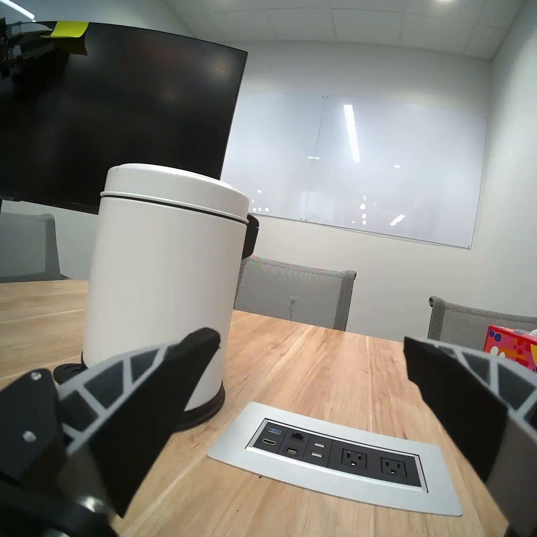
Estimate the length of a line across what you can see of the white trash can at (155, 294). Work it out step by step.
True span ≈ 15.3 cm
Opposite edges: (89, 281), (232, 310)
Span in pixels = √((232 - 89)² + (310 - 281)²) = 146 px
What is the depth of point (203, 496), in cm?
20.5
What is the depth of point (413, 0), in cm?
191.8
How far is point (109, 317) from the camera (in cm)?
26.4
